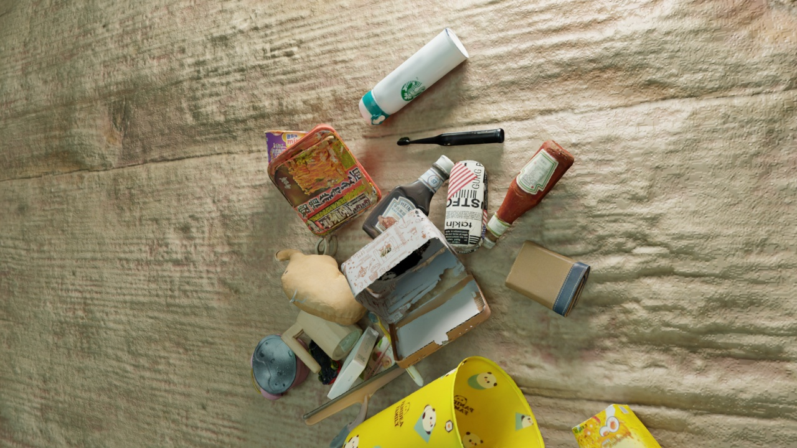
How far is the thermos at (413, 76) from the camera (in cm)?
107.1
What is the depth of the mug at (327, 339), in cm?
109.4
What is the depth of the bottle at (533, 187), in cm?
94.6
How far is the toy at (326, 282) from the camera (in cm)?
107.4
